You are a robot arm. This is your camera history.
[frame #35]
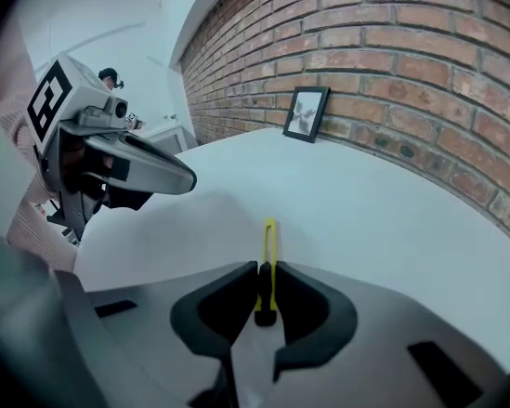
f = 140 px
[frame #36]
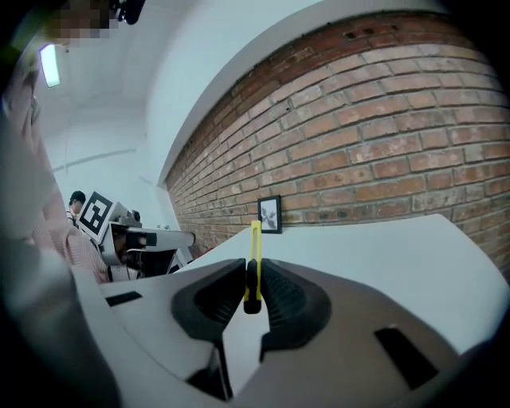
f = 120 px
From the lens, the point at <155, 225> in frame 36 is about 147.1 centimeters away.
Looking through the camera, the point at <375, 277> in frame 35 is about 9.5 centimeters away.
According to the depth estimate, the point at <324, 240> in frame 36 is 31.2 centimeters from the camera.
